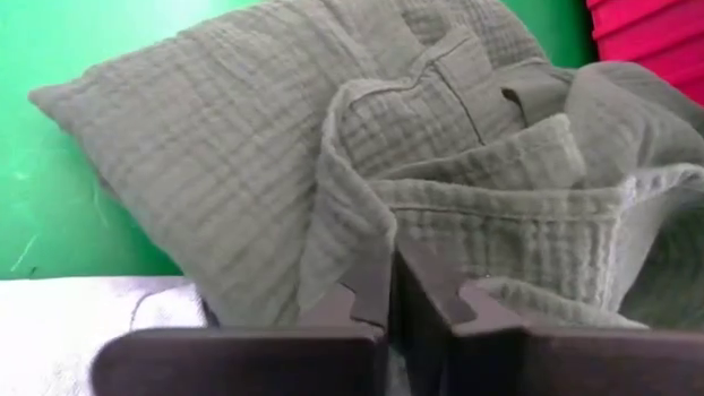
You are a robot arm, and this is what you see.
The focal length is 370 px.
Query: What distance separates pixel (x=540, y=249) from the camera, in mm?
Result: ~123mm
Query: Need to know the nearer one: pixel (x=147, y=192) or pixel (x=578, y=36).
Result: Pixel (x=147, y=192)
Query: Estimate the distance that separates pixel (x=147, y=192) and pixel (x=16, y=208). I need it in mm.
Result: ~68mm
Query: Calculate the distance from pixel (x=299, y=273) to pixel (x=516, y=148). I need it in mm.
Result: ~91mm
